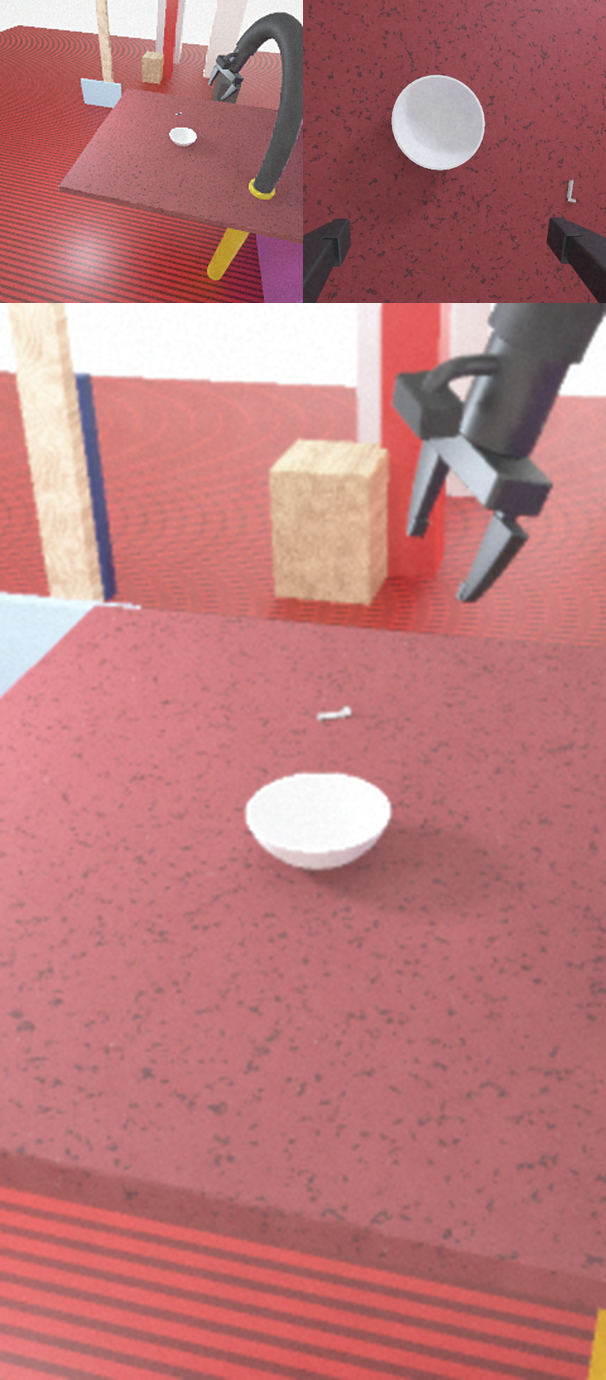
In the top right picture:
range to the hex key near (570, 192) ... 443 mm
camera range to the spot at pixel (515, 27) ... 437 mm
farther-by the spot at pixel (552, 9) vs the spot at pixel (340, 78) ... 100 mm
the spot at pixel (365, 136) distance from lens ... 365 mm
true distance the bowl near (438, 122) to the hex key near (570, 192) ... 236 mm
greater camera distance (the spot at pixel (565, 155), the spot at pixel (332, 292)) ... The spot at pixel (565, 155)
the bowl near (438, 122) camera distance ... 390 mm
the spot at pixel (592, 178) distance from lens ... 463 mm
